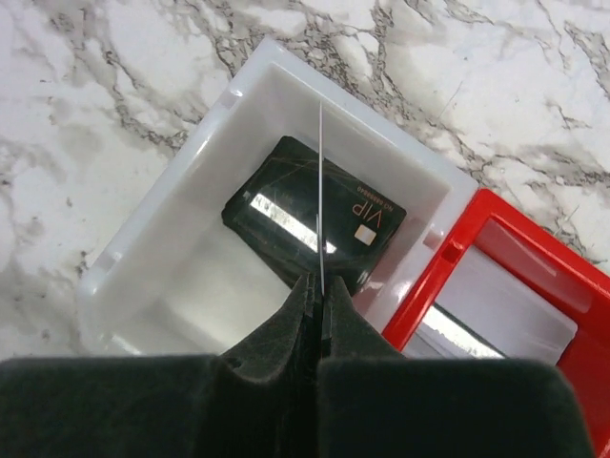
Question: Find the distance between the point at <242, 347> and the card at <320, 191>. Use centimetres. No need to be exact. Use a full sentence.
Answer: From the point at <242, 347> to the card at <320, 191> it is 17 cm.

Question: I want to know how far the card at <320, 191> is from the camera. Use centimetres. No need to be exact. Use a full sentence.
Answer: From the look of it, the card at <320, 191> is 25 cm from the camera.

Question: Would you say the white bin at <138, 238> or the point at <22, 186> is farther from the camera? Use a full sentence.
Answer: Looking at the white bin at <138, 238> and the point at <22, 186>, the one further back is the point at <22, 186>.

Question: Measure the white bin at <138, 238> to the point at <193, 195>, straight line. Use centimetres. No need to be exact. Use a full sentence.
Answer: Measured point to point, the white bin at <138, 238> and the point at <193, 195> are 4 cm apart.

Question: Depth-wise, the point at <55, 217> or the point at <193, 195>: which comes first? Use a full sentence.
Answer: Of the point at <55, 217> and the point at <193, 195>, nearest the camera position is the point at <193, 195>.

